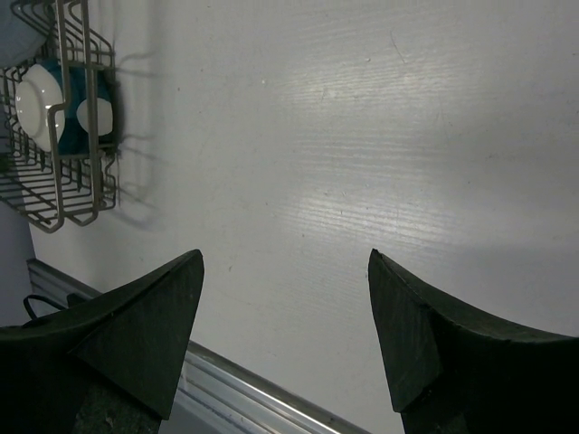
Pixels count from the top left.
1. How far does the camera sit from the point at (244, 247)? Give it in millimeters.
About 329 mm.
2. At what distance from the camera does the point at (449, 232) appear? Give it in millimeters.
About 218 mm.
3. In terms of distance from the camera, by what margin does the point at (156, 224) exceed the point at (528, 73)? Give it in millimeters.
About 232 mm.
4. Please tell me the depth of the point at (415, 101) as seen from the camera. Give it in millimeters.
About 214 mm.
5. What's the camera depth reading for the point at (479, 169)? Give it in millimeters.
About 201 mm.
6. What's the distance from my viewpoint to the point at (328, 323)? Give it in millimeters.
About 289 mm.
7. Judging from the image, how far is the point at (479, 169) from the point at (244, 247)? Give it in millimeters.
About 206 mm.
